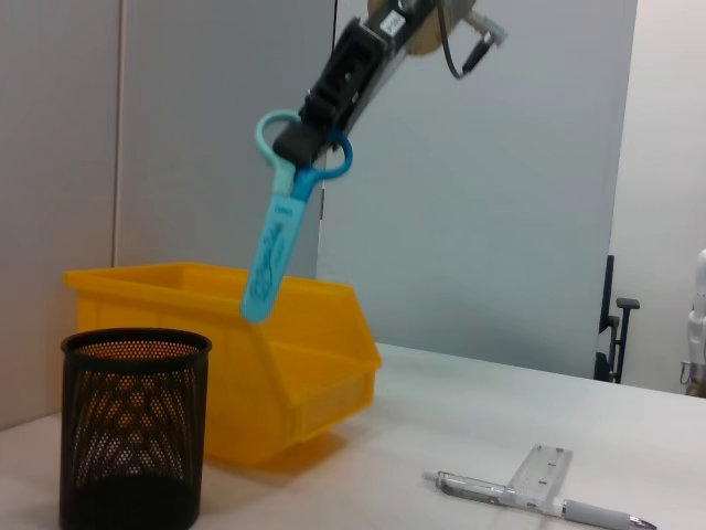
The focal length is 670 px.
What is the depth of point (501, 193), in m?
0.931
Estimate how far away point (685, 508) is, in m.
0.467
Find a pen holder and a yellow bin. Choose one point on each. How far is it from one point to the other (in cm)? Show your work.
Pen holder: pixel (134, 416), depth ≈ 36.1 cm
Yellow bin: pixel (276, 364), depth ≈ 45.1 cm
Difference in the image plane ≈ 6.8 cm
Depth difference = 45.1 − 36.1 = 9.0 cm
Straight-line distance = √(difference in the image plane² + depth difference²) = √(6.8² + 9.0²) = 11.3 cm
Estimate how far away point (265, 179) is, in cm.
82.1
